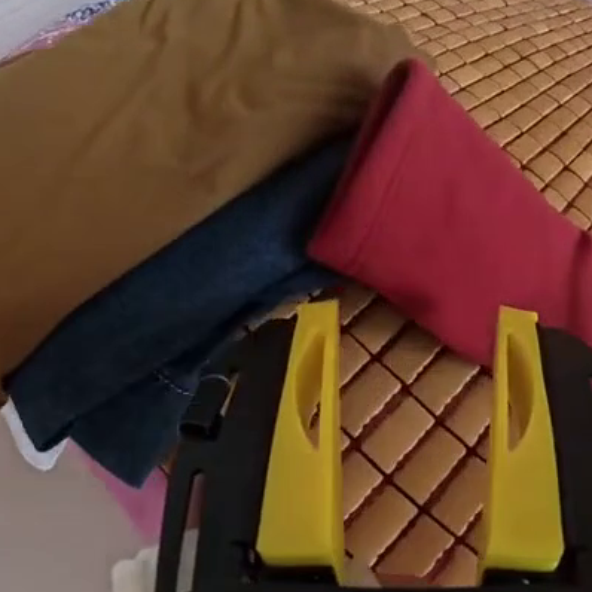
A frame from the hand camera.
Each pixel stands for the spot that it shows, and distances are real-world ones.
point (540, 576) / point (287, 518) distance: 4 cm
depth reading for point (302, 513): 7 cm
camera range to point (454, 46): 34 cm
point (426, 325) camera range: 20 cm
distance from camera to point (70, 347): 15 cm
